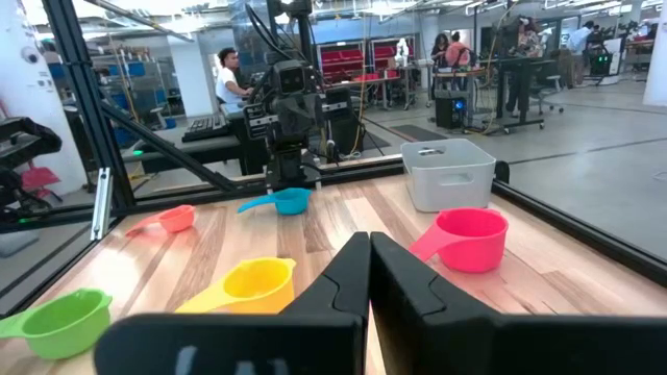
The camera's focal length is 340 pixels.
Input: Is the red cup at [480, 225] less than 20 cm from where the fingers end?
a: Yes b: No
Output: b: No
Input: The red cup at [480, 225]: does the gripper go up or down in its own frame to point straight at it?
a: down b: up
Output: a: down
